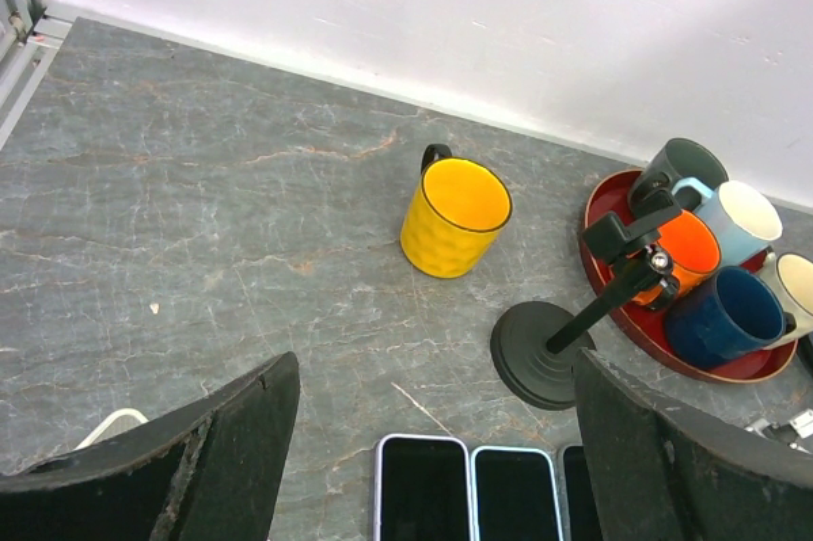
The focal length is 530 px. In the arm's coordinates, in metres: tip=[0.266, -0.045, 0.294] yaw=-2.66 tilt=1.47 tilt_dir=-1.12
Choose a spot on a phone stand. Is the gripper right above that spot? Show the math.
Phone stand: at (535, 343)
Going straight down, the gripper lands at: (308, 538)
Offset right in the picture ≈ 0.186 m
Offset up in the picture ≈ 0.178 m
Picture right, in the arm's axes = (cos(yaw), sin(yaw)) = (cos(-2.66), sin(-2.66)) = (-0.886, -0.463)
Picture up, in the arm's axes = (-sin(yaw), cos(yaw)) = (0.463, -0.886)
Move = offset right · picture right + offset up · picture up = 0.186 · (-0.886, -0.463) + 0.178 · (0.463, -0.886) = (-0.082, -0.244) m
Target = tip + move = (0.266, -0.045) + (-0.082, -0.244) = (0.184, -0.289) m
Length of the move = √((-0.082)² + (-0.244)²) = 0.257 m
Lined up (within 0.02 m)? 0.257 ≥ 0.02, so no
